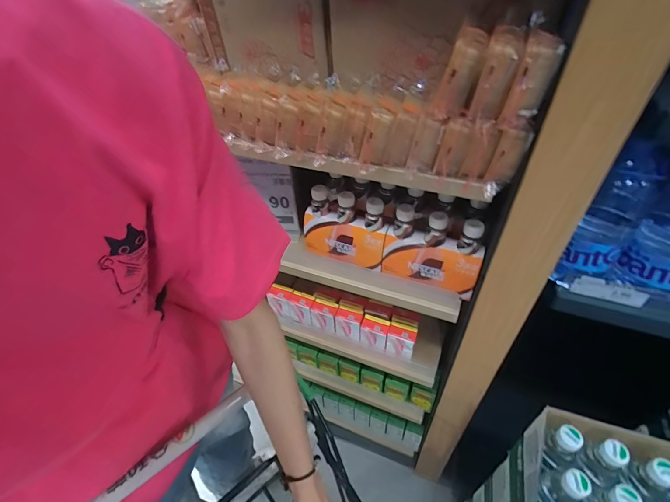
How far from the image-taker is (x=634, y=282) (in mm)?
532

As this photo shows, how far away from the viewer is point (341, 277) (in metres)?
0.73

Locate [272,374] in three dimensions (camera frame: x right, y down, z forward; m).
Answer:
(-0.076, 0.151, 0.425)

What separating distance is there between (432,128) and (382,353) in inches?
22.42

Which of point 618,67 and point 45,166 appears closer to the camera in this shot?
point 45,166

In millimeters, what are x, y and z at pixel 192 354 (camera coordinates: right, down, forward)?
(-212, 154, 518)

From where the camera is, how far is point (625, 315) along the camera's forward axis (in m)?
0.56

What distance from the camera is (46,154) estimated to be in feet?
0.61

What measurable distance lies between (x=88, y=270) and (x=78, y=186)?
0.229 ft

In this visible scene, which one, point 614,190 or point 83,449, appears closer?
point 83,449

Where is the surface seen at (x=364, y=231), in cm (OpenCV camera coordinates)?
(5.8, -3.8, 67.6)

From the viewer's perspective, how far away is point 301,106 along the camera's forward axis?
20.97 inches

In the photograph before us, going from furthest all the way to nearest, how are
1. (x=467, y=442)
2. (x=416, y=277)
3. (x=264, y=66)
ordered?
(x=467, y=442)
(x=416, y=277)
(x=264, y=66)

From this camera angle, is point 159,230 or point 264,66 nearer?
point 159,230

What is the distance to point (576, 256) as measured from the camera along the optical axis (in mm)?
546

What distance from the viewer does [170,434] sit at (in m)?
0.51

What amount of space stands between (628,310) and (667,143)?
0.911 feet

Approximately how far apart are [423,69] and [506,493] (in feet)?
2.49

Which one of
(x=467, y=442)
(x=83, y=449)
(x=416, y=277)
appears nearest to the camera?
(x=83, y=449)

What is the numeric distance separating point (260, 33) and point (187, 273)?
17.64 inches

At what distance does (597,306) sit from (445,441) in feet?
2.03

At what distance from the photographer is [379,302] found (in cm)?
87.9

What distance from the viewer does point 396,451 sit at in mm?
1193
